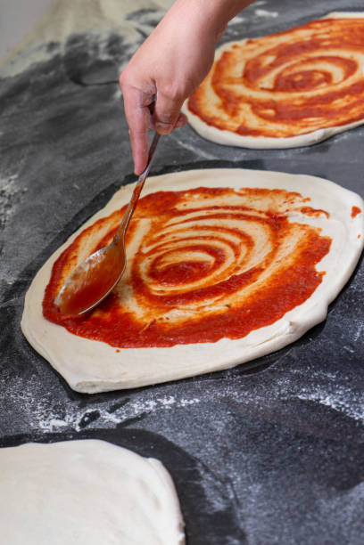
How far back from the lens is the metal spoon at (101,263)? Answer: 85.0 cm
